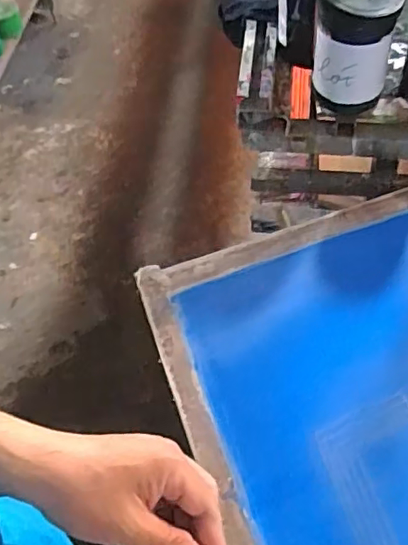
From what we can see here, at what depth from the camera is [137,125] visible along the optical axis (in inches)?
86.01

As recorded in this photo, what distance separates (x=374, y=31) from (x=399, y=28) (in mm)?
249

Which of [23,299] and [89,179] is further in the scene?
[89,179]

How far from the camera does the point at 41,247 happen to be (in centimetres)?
184.0

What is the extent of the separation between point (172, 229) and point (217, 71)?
75.0cm

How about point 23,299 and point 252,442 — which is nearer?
point 252,442

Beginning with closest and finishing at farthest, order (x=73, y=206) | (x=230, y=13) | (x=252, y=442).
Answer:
(x=252, y=442), (x=230, y=13), (x=73, y=206)

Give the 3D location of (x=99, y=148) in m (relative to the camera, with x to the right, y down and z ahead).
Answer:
(-0.368, -0.452, 2.120)

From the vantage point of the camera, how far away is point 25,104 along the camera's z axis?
2.336 metres

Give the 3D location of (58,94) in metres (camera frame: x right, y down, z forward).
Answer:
(-0.549, -0.687, 2.286)

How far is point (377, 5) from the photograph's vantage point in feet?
2.245

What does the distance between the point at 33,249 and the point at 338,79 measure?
1.304m

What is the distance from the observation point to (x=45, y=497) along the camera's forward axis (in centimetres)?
34.4

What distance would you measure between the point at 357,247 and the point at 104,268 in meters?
1.097

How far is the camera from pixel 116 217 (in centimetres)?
190.3

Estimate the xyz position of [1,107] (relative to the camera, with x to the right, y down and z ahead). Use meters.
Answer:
(-0.770, -0.638, 2.323)

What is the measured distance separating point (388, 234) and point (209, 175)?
1224mm

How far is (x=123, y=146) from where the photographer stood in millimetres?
2110

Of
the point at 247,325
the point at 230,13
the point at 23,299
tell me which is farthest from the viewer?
the point at 23,299

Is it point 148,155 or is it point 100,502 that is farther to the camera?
point 148,155

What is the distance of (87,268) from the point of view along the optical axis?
176.4 cm

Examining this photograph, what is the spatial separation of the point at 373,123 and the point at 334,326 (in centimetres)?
33.1

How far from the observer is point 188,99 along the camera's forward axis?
2.216 metres
